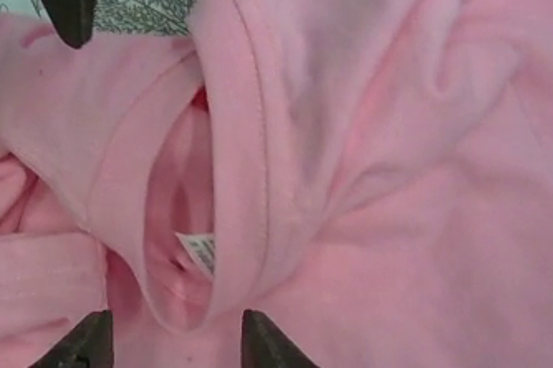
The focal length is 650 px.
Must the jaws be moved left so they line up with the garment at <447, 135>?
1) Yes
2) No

2)

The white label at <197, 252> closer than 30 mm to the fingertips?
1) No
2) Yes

1)

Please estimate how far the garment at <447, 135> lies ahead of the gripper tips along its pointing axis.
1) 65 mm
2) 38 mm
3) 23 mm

1)

